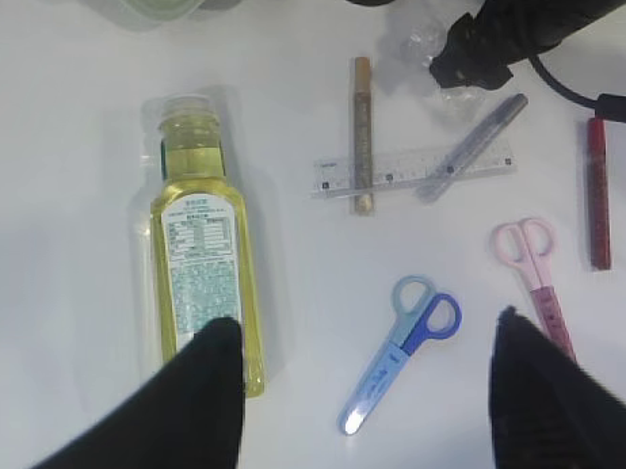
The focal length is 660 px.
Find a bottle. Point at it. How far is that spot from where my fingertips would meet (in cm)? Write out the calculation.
Where the fingertips would meet: at (369, 361), depth ≈ 12.0 cm
Bottle: at (199, 251), depth ≈ 40.8 cm
Ahead = object depth - fingertip depth = 40.8 - 12.0 = 28.8 cm
Right of the fingertips ≈ -9.8 cm
Down from the fingertips ≈ 0.8 cm
Distance = √(ahead² + right² + down²) = √(28.8² + (-9.8)² + 0.8²) = 30.4 cm
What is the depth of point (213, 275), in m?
0.41
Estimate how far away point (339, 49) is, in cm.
54.1
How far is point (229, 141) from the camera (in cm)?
49.8
